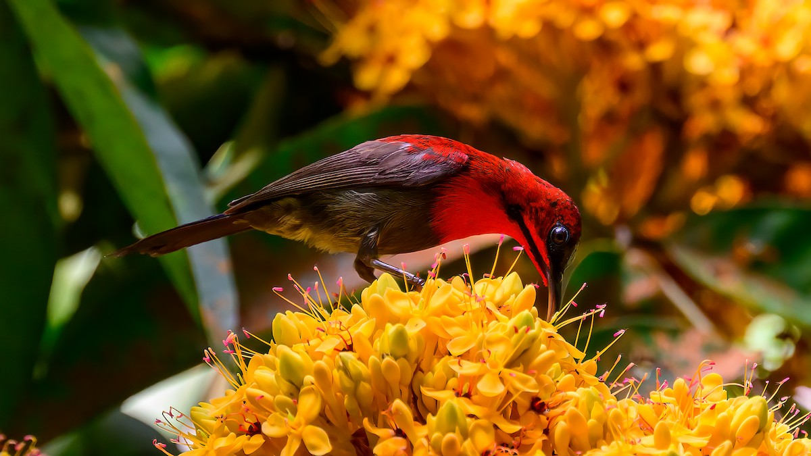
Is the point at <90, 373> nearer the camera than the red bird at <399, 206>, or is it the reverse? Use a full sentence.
Weighing the point at <90, 373> against the red bird at <399, 206> for camera distance, the nearer is the red bird at <399, 206>.
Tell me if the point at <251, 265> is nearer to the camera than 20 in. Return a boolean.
True
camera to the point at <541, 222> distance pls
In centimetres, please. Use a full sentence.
In camera coordinates, the point at <541, 222> has a depth of 26.2 cm.
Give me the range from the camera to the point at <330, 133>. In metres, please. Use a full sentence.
Along the camera's viewing axis, the point at <330, 133> is 0.381 m out.
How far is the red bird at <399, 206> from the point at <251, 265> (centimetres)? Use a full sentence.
Taking depth into account, the red bird at <399, 206> and the point at <251, 265> are 10.5 cm apart.
